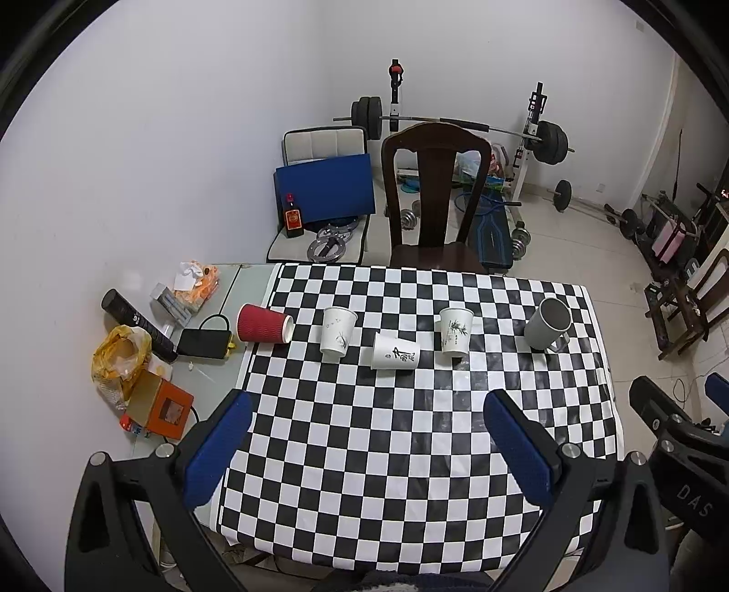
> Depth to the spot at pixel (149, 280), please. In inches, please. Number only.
21.0
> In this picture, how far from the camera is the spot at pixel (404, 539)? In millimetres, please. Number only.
362
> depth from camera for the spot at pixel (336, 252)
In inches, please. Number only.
45.8
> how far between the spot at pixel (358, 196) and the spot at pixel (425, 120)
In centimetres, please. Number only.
98.2
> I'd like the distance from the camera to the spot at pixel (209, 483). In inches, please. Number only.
2.8
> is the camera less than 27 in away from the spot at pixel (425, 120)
no
